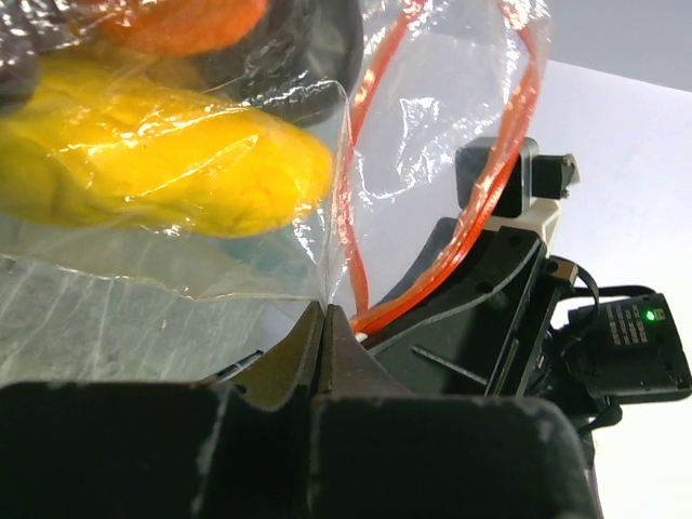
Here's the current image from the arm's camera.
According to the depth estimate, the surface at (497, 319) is 0.20 m from the camera.
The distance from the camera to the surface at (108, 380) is 0.29 m.
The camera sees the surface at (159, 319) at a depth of 0.34 m.
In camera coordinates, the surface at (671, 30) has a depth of 0.69 m.
